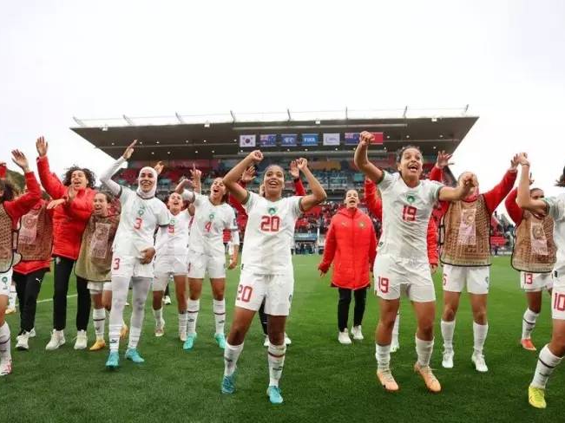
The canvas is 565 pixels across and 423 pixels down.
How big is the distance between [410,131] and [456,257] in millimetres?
40758

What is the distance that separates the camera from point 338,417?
3.78 metres

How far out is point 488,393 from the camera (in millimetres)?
4402

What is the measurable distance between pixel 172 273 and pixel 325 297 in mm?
5926

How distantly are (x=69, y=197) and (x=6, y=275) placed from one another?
5.13 ft

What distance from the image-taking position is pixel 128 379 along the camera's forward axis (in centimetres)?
477

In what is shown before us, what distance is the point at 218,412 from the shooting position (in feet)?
12.6

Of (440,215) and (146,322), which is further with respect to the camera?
(146,322)

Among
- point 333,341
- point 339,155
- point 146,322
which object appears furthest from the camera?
point 339,155

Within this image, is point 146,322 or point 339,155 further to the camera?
point 339,155

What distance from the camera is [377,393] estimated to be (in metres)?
4.41

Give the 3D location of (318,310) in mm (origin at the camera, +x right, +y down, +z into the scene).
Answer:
(846, 2366, 9722)

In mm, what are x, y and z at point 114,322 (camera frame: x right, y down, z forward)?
(-2181, 1432, 5252)

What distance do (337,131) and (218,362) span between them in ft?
135

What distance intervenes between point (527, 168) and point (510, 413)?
2.40 metres

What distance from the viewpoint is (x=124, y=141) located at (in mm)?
46816

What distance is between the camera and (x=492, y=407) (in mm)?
4041

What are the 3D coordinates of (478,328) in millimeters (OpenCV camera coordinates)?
(2533, 1507, 5296)

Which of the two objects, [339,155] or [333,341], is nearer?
[333,341]

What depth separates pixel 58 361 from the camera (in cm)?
546

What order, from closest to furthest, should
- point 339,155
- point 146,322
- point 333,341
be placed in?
1. point 333,341
2. point 146,322
3. point 339,155

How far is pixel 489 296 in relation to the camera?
39.0 ft

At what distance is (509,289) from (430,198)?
1072 cm
